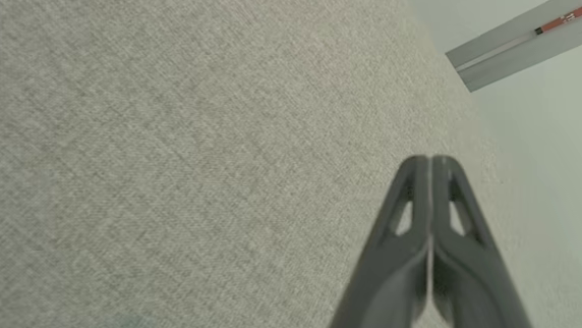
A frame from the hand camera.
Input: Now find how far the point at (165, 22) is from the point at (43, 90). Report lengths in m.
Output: 0.055
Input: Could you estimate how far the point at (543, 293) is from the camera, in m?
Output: 0.368
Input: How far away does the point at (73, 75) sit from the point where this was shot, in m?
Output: 0.174
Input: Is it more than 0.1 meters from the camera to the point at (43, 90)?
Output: yep
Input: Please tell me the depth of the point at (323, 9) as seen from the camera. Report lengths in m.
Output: 0.281
